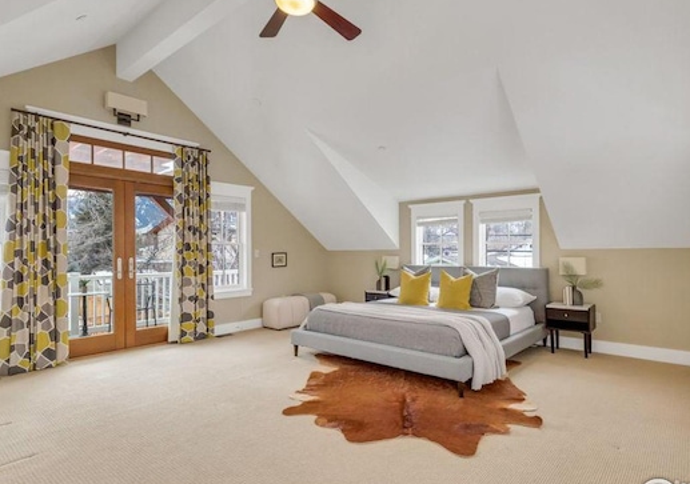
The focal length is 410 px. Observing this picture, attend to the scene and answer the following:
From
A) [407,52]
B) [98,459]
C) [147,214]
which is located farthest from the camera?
[147,214]

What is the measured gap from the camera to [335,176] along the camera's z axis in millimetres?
5927

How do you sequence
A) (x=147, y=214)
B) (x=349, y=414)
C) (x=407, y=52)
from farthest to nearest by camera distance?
(x=147, y=214) > (x=407, y=52) > (x=349, y=414)

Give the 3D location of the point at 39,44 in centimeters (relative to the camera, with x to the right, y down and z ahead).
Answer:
(-276, -178, 405)

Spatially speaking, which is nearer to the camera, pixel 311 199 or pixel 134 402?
pixel 134 402

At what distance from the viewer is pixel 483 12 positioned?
3.40 m

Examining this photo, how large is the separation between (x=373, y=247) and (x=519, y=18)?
14.4 ft

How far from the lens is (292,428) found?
9.37ft

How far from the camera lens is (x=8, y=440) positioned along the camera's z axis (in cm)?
281

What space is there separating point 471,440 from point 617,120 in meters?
3.05

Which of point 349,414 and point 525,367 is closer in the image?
point 349,414

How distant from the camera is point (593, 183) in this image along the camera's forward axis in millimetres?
4203

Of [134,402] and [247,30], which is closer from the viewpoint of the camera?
[134,402]

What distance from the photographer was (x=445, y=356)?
3479mm

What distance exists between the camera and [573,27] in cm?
316

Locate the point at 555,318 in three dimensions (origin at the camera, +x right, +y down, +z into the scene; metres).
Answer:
(2.49, 0.90, 4.63)

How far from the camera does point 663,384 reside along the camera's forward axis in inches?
140

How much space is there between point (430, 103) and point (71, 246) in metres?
4.42

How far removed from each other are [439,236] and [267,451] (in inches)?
181

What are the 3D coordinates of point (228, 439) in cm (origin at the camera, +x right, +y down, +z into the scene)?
(-76, 132, 273)

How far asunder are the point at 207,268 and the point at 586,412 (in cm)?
489

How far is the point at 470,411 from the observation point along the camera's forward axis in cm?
304

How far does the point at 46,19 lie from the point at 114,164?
210cm
